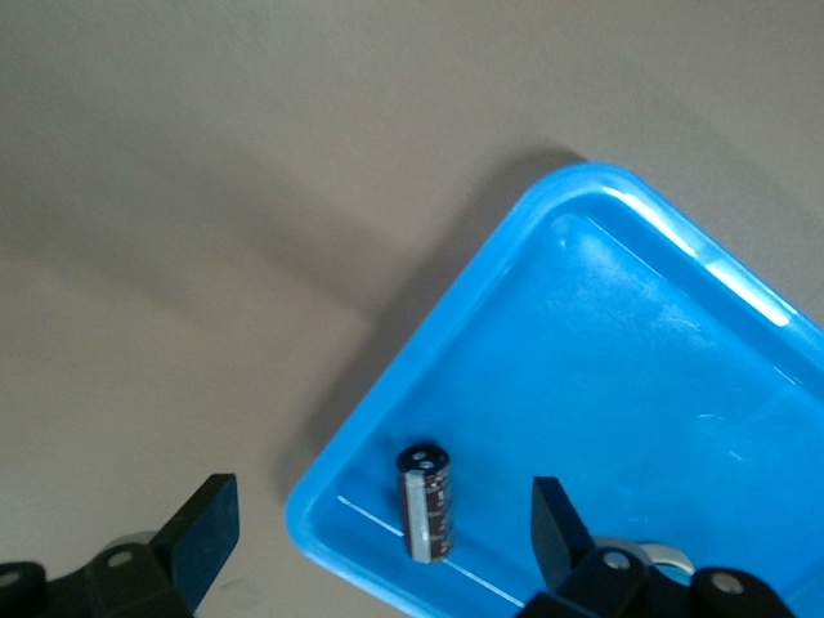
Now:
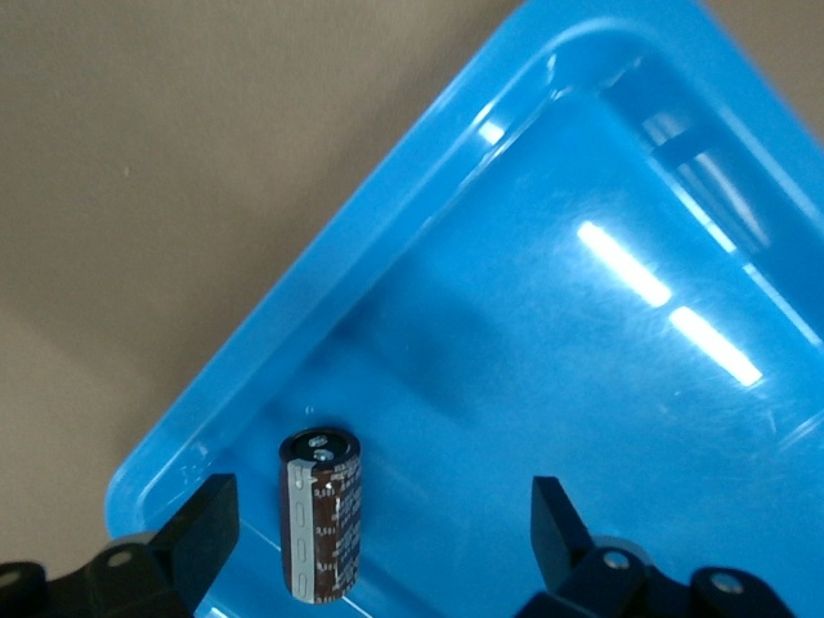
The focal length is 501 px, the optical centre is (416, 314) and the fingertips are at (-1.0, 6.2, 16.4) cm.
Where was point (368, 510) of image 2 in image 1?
[457, 497]
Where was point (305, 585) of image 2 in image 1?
[423, 551]
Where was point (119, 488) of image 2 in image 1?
[292, 506]
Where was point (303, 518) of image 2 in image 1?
[418, 507]
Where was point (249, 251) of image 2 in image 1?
[359, 337]
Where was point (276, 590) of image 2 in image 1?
[401, 557]
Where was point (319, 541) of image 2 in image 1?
[431, 521]
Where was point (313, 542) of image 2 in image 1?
[427, 522]
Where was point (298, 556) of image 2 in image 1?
[416, 533]
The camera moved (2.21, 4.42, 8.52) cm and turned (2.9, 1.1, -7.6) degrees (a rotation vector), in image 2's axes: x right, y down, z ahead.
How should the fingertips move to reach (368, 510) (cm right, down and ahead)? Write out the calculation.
Match in image 1: (457, 497)
Lens distortion: small
Without the rotation = (457, 497) rotated by (-2.9, -1.1, 7.6) degrees = (421, 529)
Disparity in x = 421 - 368 = 53 px
Pixels from centre = 421 - 416 = 5 px
Depth = (focal length × move right - pixels from centre × move ahead) / disparity = (501 × 2.21 - 5 × 8.52) / 53 = (1107.21 - 42.6) / 53 = 1064.61 / 53 = 20.1 cm
Right of the camera = (x - centre x) × depth / focal length = (368 - 416) × 20.1 / 501 = -1.9 cm
Down from the camera = (y - centre y) × depth / focal length = (510 - 314) × 20.1 / 501 = 7.9 cm
Offset = (right, down, depth) - fingertips = (-1.9, 7.9, 20.1) - (-1.0, 6.2, 16.4) = (-0.9, 1.7, 3.7) cm
Between the fingers? no
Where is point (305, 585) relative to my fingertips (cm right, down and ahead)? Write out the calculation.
Match in image 1: (423, 551)
Lens distortion: small
Without the rotation = (423, 551) rotated by (-2.9, -1.1, 7.6) degrees = (380, 581)
Disparity in x = 380 - 305 = 75 px
Pixels from centre = 380 - 416 = -36 px
Depth = (focal length × move right - pixels from centre × move ahead) / disparity = (501 × 2.21 - (-36) × 8.52) / 75 = (1107.21 - (-306.72)) / 75 = 1413.93 / 75 = 18.9 cm
Right of the camera = (x - centre x) × depth / focal length = (305 - 416) × 18.9 / 501 = -4.2 cm
Down from the camera = (y - centre y) × depth / focal length = (585 - 314) × 18.9 / 501 = 10.2 cm
Offset = (right, down, depth) - fingertips = (-4.2, 10.2, 18.9) - (-1.0, 6.2, 16.4) = (-3.2, 4.0, 2.5) cm
Between the fingers? no
